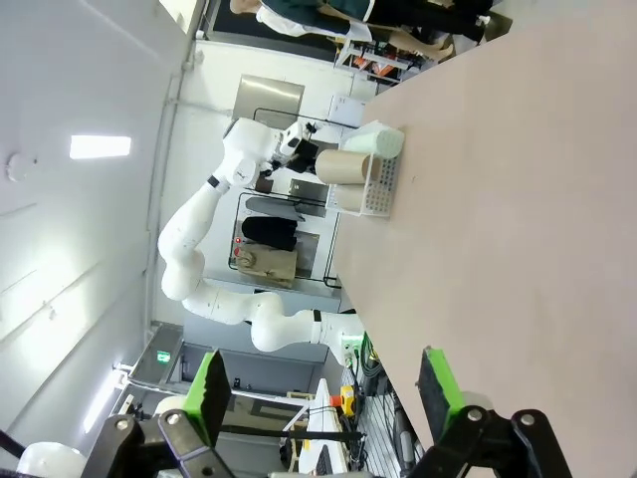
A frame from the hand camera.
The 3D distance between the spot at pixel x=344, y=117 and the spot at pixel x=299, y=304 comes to 2.20 meters.
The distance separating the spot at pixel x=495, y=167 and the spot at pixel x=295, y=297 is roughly 3.83 meters.
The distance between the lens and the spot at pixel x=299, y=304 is 4.19 meters.
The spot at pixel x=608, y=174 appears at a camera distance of 0.24 meters.
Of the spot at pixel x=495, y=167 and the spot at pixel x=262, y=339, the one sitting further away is the spot at pixel x=262, y=339.
